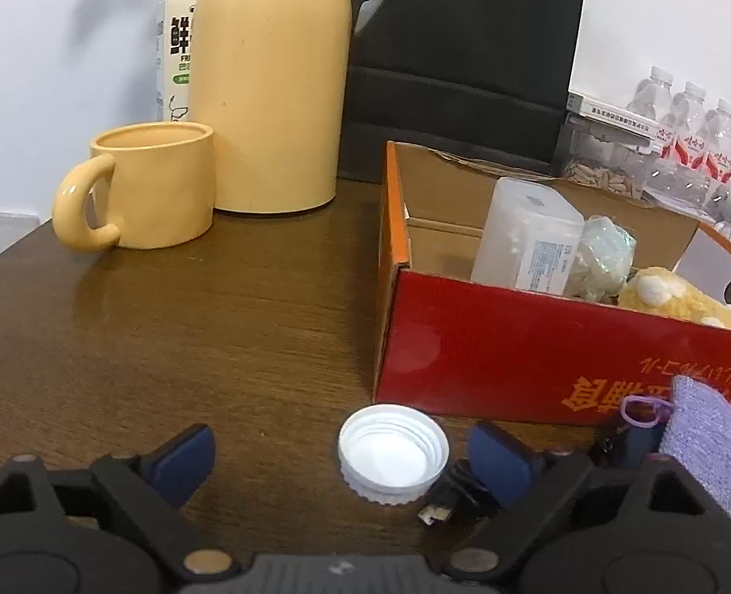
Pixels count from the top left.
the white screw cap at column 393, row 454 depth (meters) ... 0.16
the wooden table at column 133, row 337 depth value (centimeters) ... 22
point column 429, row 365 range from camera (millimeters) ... 187
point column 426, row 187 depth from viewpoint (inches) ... 15
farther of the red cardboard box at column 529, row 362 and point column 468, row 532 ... red cardboard box at column 529, row 362
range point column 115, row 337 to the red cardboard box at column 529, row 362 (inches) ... 8
